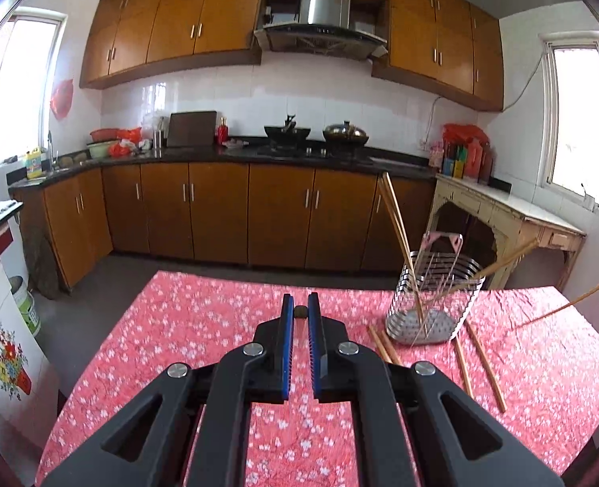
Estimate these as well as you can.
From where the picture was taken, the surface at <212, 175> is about 132.6 centimeters away.
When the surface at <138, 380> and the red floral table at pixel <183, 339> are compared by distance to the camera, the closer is the surface at <138, 380>.
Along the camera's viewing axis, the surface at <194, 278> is 44.7 centimeters out.
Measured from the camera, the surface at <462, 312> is 31.8 centimeters away.
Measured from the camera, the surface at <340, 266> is 161.7 centimeters away.
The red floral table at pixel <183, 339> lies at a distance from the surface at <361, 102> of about 193.1 centimeters.
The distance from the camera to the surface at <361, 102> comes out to 164.4 centimeters.
